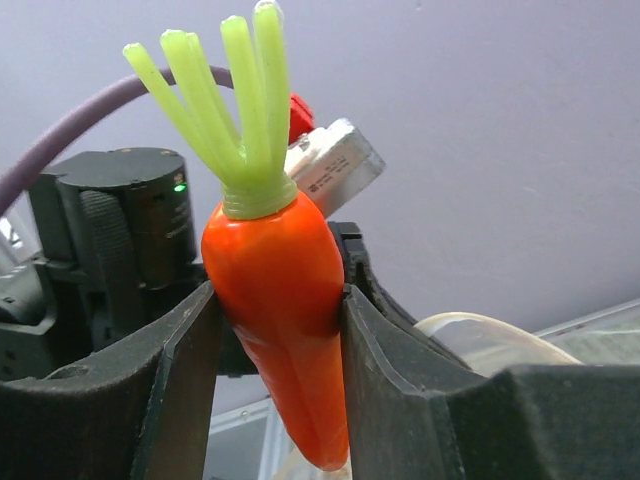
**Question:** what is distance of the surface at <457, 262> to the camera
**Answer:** Looks like 57 centimeters.

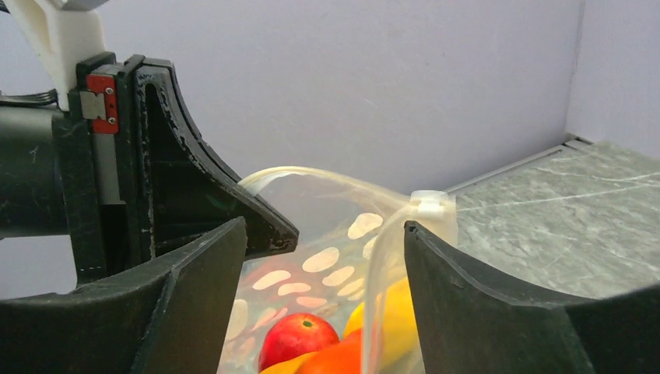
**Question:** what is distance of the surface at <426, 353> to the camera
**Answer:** Looks like 11 centimeters.

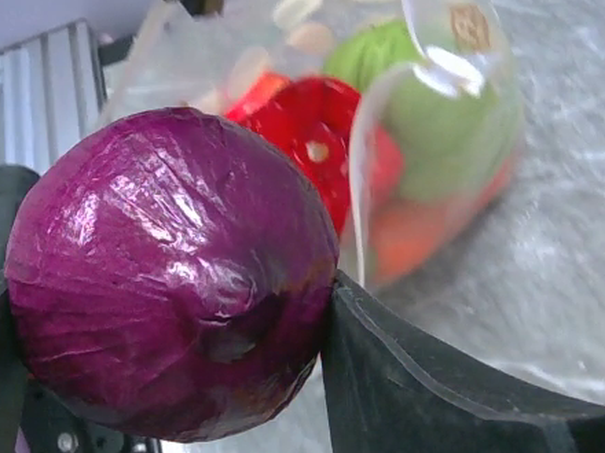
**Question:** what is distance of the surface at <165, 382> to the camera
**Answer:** Looks like 10 centimeters.

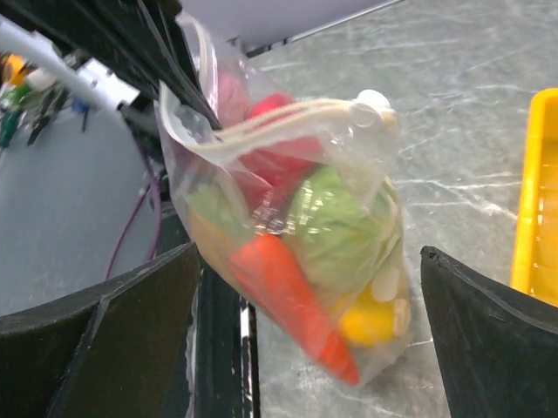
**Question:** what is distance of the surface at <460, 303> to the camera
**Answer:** Looks like 10 centimeters.

